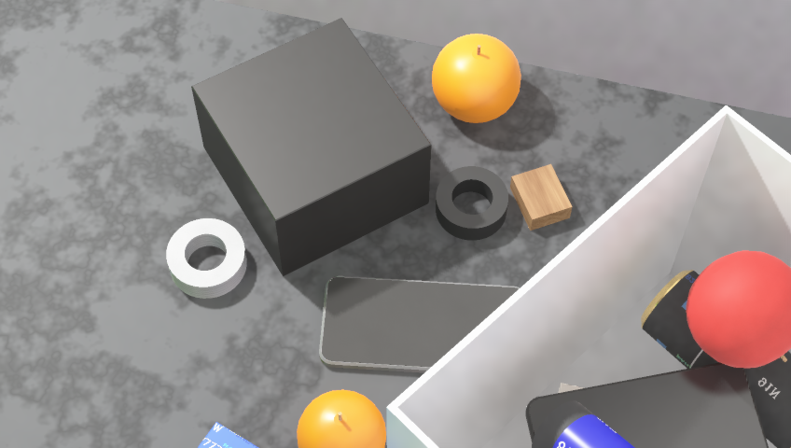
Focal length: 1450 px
Prompt: i need the depth for the phone at [400, 320]
Measure in m.
Response: 1.087

Prompt: Check whether the distance from the camera to pixel [439, 336] is below 2 m.
Response: yes

Prompt: What's the depth of pixel [304, 124] in this frame in m?
Response: 1.080

Prompt: So how far away from us is pixel [320, 280] in this picture in m?
Response: 1.113

Prompt: how far away is the box at [313, 145] from the camera in this shot
Measure in m.
Response: 1.071

